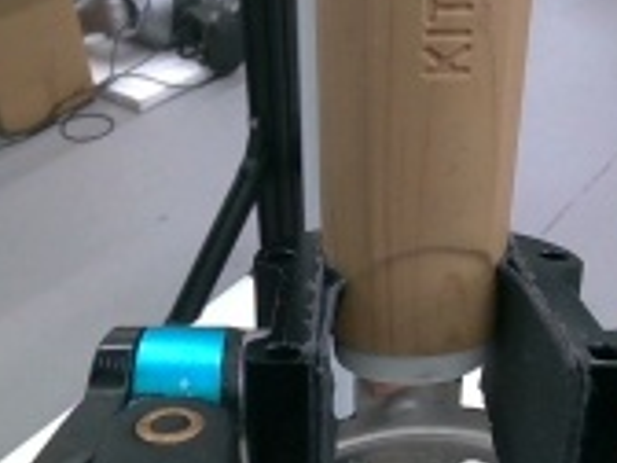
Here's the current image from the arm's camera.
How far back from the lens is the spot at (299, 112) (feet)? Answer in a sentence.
The camera's distance to the spot at (299, 112) comes out to 4.3ft.
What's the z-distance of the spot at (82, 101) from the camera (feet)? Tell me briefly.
From the lens, the spot at (82, 101) is about 7.2ft away.
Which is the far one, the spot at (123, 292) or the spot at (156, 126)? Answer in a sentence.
Comparing how far the spot at (123, 292) and the spot at (156, 126) are from the camera, the farther is the spot at (156, 126).
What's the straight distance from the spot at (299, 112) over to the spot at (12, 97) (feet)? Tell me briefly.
Straight-line distance, the spot at (299, 112) to the spot at (12, 97): 3.4ft.
